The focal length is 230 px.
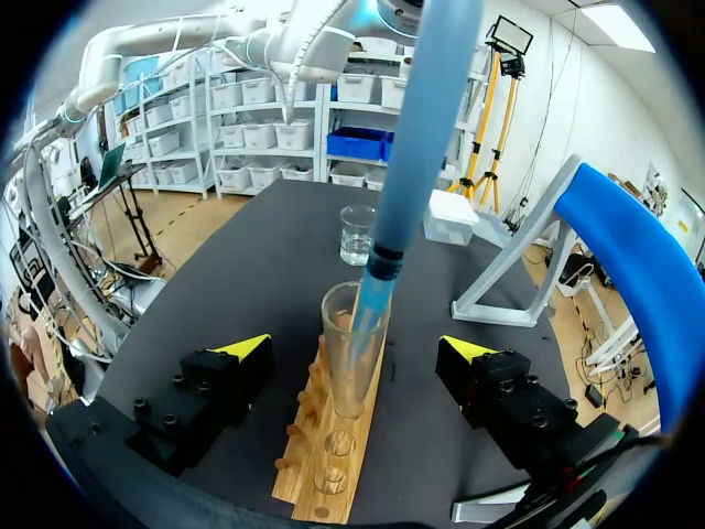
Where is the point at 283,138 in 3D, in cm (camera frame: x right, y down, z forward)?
(-59.7, -96.7, 164.4)

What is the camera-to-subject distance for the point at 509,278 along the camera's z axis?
394 mm

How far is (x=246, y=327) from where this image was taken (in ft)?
0.910

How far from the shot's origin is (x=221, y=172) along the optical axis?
1863mm

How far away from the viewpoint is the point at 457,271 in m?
0.398

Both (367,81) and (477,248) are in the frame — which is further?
(367,81)

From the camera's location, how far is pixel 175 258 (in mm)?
1403

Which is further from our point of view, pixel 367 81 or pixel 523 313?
pixel 367 81

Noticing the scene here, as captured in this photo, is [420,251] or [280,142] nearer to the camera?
[420,251]

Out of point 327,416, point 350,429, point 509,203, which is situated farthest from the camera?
point 509,203

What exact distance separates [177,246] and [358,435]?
6.694 feet

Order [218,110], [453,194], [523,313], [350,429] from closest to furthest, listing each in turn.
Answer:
[350,429], [523,313], [453,194], [218,110]

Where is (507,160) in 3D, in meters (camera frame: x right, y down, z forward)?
(1.492, -0.968, 1.816)

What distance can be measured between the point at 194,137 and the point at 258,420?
8.301 ft

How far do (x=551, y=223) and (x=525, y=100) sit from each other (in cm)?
232.9

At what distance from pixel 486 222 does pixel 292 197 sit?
1.654 feet

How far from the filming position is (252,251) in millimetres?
397

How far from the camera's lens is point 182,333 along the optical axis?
248mm

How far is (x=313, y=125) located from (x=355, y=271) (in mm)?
1768

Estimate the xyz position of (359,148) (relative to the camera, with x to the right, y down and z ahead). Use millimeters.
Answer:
(17, -791, 1555)

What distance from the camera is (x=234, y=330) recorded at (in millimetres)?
271

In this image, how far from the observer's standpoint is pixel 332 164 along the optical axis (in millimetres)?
1986

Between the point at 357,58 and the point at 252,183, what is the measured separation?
1537 mm
